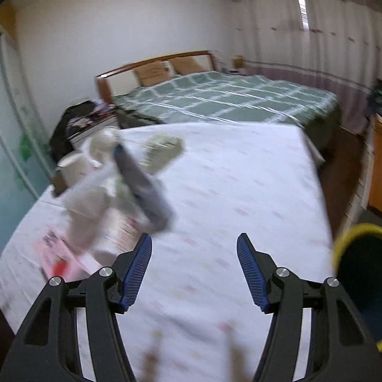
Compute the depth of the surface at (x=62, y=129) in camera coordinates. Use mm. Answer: 1564
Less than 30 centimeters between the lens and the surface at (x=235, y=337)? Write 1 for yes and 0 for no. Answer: 1
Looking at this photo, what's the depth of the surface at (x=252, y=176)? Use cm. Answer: 27.9
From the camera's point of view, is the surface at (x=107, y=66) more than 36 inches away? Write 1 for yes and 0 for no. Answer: 1
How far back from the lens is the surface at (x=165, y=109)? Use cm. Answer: 127.3
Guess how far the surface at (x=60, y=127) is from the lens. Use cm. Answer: 156.6
